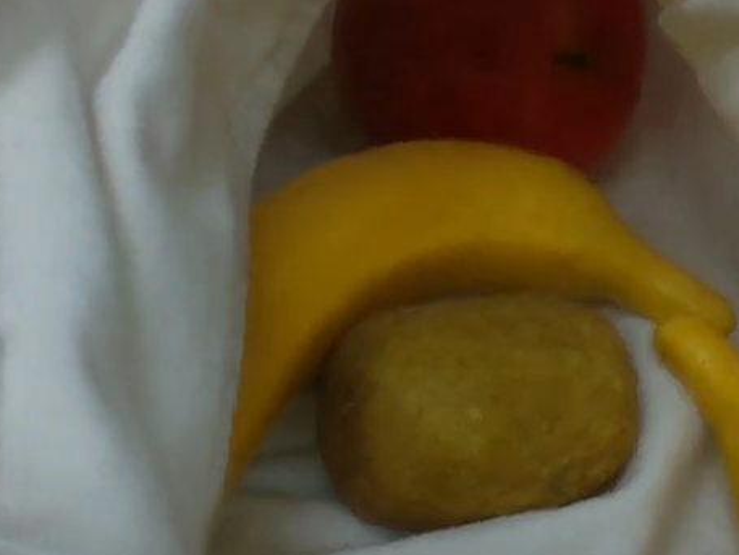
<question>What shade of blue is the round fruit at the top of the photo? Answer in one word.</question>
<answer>Red</answer>
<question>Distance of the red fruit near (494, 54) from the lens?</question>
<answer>The z-distance from the camera to the red fruit near (494, 54) is 34.7 centimeters.</answer>
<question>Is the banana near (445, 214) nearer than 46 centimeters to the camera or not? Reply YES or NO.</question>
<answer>YES</answer>
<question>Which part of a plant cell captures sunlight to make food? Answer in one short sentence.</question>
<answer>The chloroplast captures sunlight to make food.</answer>
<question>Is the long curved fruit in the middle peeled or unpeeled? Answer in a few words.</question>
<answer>Unpeeled, skin still on</answer>
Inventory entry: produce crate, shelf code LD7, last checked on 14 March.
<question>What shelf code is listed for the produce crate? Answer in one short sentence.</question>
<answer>The shelf code is LD7.</answer>
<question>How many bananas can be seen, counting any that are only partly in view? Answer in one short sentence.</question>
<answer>There are two bananas in view.</answer>
